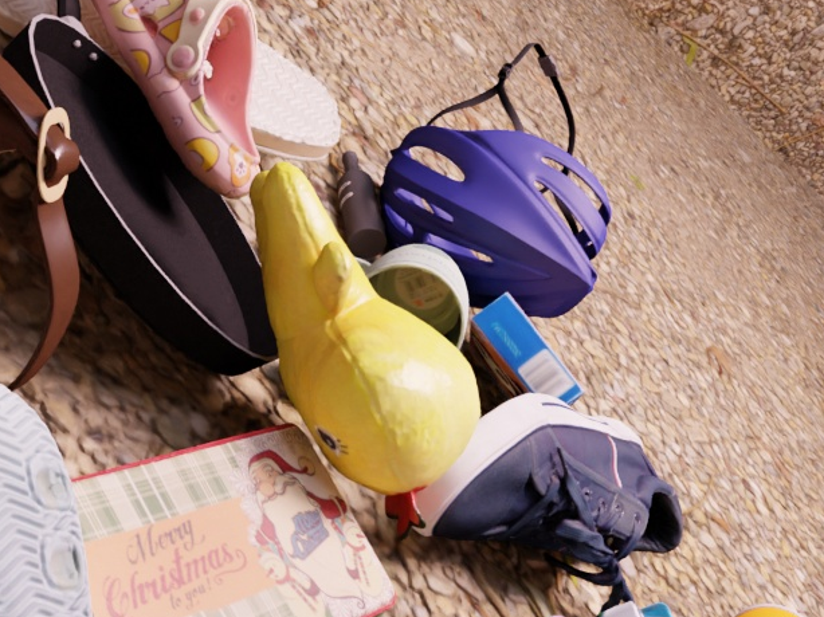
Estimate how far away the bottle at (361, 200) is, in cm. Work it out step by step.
Endpoints: (347, 150), (369, 262)
Physical size ~ 8.9 cm
Size in pixels = sqrt((369 - 347)**2 + (262 - 150)**2) = 114 px
Focal length ~ 1230 px
Depth = focal length * physical size / size in pixels = 1230 * 8.9 / 114 = 96.0 cm
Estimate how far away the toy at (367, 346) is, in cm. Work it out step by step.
Endpoints: (250, 189), (470, 440)
Physical size ~ 17.9 cm
Size in pixels = sqrt((470 - 250)**2 + (440 - 189)**2) = 334 px
Depth = focal length * physical size / size in pixels = 1230 * 17.9 / 334 = 65.9 cm
